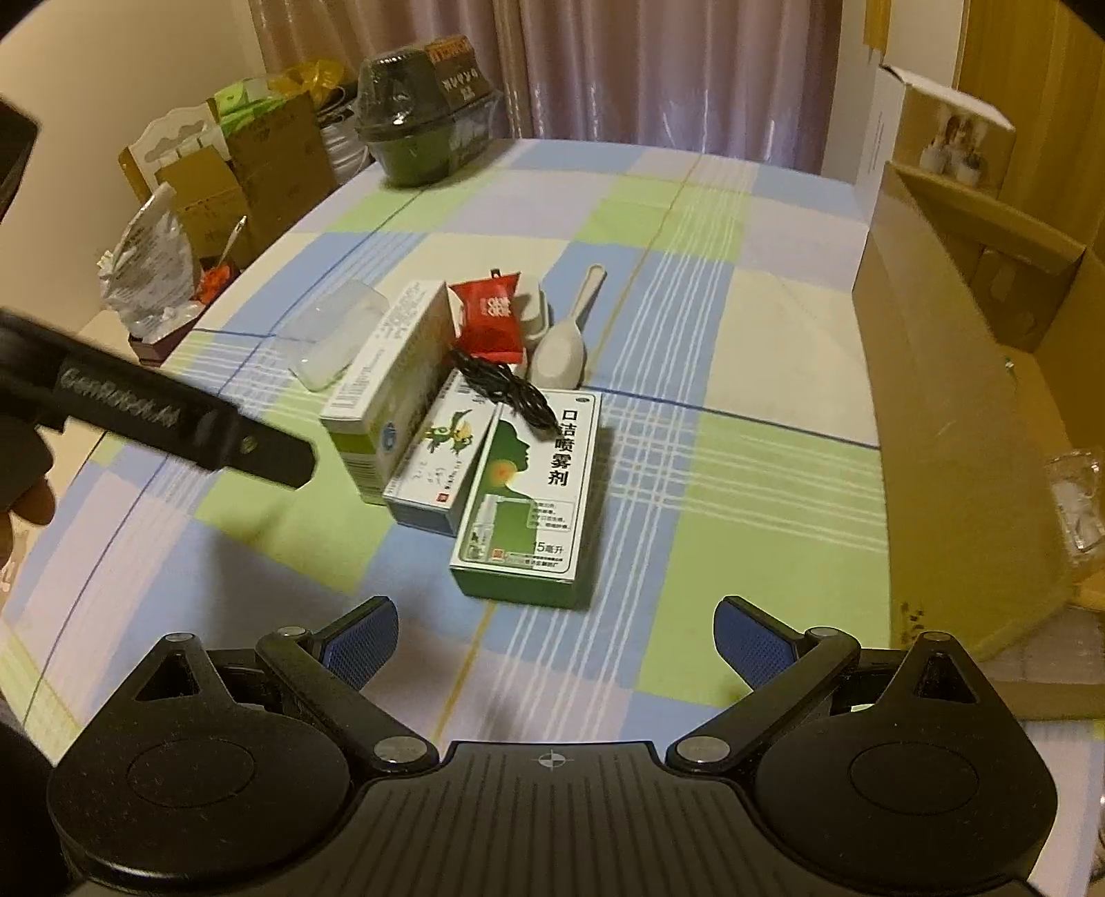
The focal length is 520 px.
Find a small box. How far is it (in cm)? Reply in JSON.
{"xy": [519, 540], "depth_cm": 22.6}
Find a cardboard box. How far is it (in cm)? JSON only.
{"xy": [907, 138], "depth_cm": 32.1}
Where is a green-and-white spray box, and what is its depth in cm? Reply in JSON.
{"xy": [427, 487], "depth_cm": 25.3}
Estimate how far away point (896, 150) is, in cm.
33.7
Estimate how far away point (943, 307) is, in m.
0.188
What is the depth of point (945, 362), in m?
0.186
